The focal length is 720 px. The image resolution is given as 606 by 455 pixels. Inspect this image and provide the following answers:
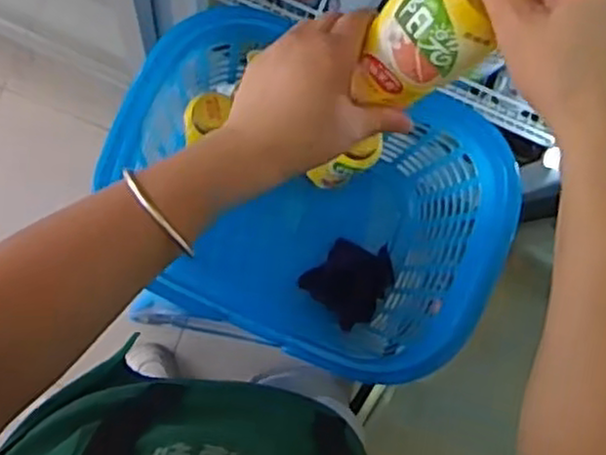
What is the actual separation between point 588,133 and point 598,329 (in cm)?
9.9

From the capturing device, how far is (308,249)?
3.268 ft

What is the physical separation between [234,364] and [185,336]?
11.6 cm

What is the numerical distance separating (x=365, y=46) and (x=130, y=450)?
0.312 meters

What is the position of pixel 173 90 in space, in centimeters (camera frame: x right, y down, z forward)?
(-13.9, -14.6, 77.2)

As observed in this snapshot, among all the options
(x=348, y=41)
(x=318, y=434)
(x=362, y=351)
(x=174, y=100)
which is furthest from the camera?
(x=362, y=351)

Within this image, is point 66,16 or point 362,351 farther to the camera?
point 66,16

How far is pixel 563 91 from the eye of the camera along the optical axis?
360 millimetres

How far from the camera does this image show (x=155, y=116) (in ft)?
2.515

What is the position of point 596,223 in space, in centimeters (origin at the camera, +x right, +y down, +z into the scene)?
(14.5, -0.2, 36.7)

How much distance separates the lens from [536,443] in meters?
0.393

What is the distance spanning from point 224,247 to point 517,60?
651mm

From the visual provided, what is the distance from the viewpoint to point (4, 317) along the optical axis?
1.200 ft

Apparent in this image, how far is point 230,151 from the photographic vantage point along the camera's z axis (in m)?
0.423

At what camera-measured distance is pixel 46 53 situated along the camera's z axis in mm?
1405

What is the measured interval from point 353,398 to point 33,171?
0.774 m

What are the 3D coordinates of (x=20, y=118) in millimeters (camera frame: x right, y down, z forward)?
(-567, -219, 1438)

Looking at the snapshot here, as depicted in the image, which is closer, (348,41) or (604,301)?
(604,301)

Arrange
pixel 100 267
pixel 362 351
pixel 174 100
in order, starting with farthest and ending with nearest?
1. pixel 362 351
2. pixel 174 100
3. pixel 100 267

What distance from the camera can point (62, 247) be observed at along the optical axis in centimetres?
38.3

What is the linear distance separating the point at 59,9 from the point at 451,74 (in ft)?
3.611

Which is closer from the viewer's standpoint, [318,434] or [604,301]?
[604,301]

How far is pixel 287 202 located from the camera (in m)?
0.979
